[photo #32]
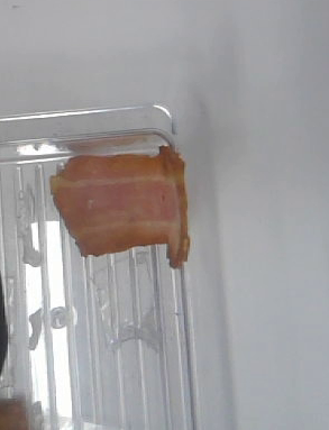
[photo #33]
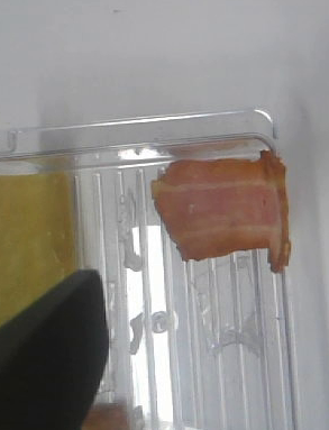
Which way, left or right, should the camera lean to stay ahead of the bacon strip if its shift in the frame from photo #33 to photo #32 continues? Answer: left
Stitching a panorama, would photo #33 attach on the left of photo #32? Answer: yes
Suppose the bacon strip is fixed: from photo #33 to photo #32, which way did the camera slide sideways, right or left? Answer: right
